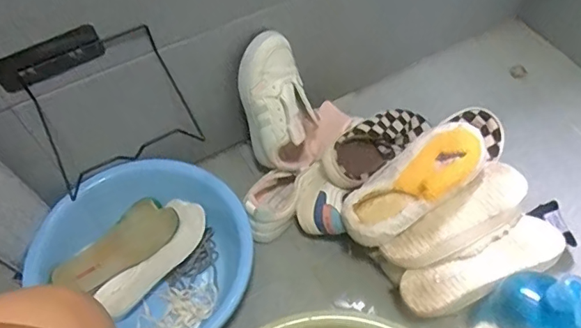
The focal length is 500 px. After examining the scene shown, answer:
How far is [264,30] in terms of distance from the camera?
0.774 meters

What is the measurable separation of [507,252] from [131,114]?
589mm

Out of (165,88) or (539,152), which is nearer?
(165,88)

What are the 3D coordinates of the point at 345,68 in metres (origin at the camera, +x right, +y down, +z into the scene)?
(0.106, -0.186, 0.965)

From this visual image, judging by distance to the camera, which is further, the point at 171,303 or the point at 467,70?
the point at 467,70

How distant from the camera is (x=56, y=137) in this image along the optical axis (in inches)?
28.52

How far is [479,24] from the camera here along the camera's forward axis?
3.340ft

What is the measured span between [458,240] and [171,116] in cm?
47.7

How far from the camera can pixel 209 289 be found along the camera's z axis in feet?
2.631

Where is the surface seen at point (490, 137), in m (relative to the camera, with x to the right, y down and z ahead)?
(0.329, -0.044, 0.821)

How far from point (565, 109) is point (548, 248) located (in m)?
0.399

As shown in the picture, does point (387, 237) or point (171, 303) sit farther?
point (171, 303)

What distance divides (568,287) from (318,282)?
376 millimetres

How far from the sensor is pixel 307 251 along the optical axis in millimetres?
847

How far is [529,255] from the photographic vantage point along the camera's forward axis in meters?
0.710

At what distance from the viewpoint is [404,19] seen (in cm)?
95.3

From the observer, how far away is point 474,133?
742 millimetres

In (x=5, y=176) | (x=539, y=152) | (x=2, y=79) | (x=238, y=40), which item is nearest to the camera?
(x=2, y=79)

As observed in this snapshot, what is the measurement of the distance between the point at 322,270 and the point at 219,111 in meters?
0.331

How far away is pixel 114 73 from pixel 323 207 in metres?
0.368

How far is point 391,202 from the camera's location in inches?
29.11

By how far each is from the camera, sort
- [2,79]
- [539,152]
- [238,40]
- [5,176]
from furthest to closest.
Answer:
1. [539,152]
2. [238,40]
3. [5,176]
4. [2,79]

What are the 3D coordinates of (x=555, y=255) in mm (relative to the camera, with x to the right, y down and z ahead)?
(378, 129, 709)
